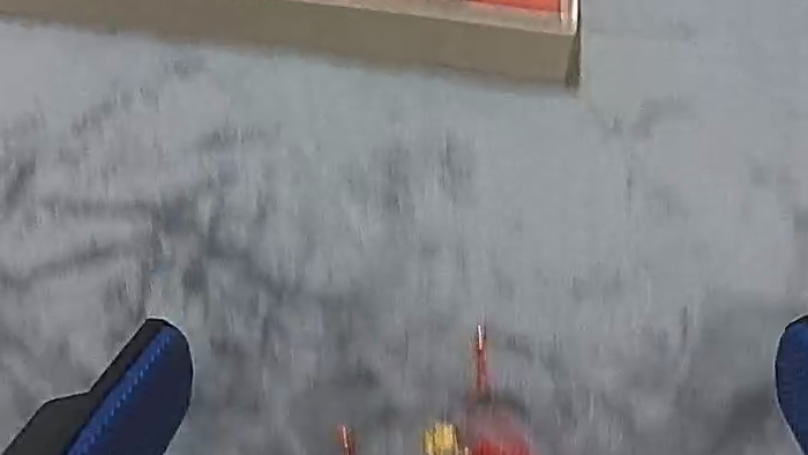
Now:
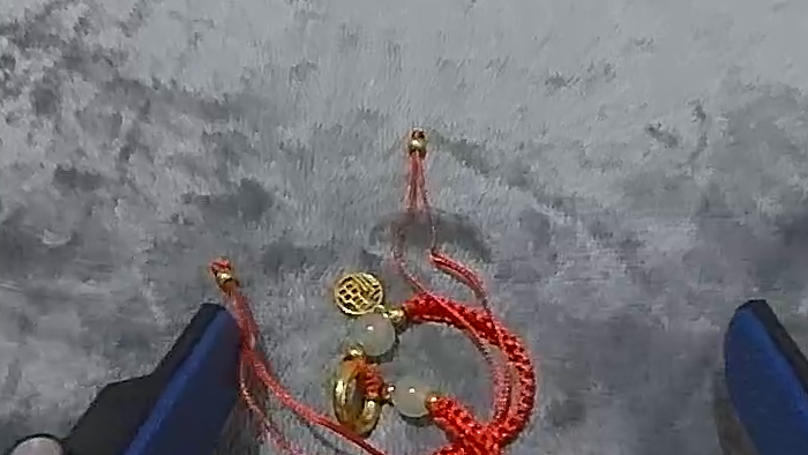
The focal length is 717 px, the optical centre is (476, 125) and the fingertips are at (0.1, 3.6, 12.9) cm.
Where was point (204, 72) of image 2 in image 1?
[321, 272]
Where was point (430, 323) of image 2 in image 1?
out of view
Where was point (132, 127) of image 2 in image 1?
[268, 312]
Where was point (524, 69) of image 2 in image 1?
[559, 278]
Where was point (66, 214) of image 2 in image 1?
[221, 374]
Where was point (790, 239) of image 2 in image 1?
[740, 410]
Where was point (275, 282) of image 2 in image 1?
[383, 431]
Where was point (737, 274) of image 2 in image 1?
[699, 435]
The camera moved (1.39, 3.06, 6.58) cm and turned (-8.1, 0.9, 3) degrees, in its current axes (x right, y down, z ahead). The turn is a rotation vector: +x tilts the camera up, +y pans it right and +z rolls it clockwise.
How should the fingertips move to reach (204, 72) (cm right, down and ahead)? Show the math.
Match in image 1: (321, 272)
Lens distortion: too large to triangulate
Estimated depth ≈ 16.9 cm
Right of the camera ≈ -6.8 cm
Down from the camera ≈ -1.3 cm
From the fingertips = (right, down, depth) - fingertips = (-6.8, -1.3, 16.9) - (0.1, 3.6, 12.9) = (-6.9, -4.9, 4.0) cm
Would the fingertips close on that exact spot? no
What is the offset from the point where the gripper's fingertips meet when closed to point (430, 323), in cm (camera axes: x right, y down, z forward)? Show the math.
Match in image 1: out of view, so can't triangulate
Estimated depth ≈ 13.3 cm
Right of the camera = (x - centre x) · depth / focal length = (430 - 476) · 13.3 / 717 = -0.9 cm
Down from the camera = (y - centre y) · depth / focal length = (323 - 125) · 13.3 / 717 = 3.7 cm
From the fingertips = (right, down, depth) - fingertips = (-0.9, 3.7, 13.3) - (0.1, 3.6, 12.9) = (-1.0, 0.1, 0.4) cm
Would the fingertips close on that exact spot? yes
